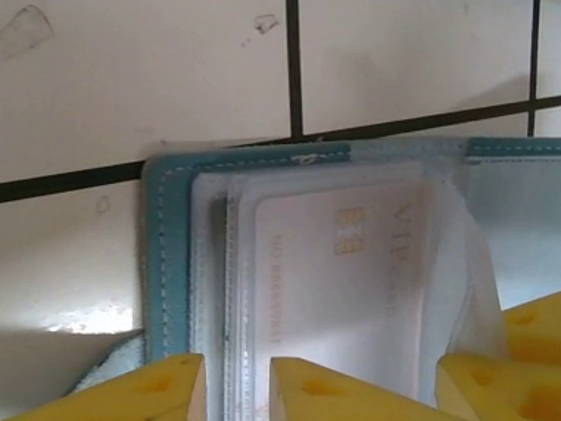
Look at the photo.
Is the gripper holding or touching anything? The yellow fingers are over the item below them, but it isn't clear whether they are touching it.
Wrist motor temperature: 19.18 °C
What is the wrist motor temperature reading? 19.18 °C
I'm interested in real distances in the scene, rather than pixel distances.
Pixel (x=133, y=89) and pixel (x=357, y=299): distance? 82 mm
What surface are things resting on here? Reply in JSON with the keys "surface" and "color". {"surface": "tiles with dark grout lines", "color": "white"}
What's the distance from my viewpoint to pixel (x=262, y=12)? 135 mm
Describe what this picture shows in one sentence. Yellow gripper fingers are near an open teal card holder with clear plastic sleeves, one of which has a pale card marked VIP inside.
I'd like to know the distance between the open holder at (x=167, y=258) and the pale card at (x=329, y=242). 45 mm
